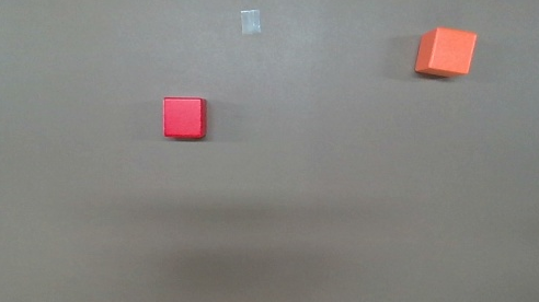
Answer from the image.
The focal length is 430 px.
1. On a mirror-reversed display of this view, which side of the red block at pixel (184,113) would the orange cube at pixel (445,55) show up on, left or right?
left
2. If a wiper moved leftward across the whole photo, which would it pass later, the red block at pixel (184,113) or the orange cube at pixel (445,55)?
the red block
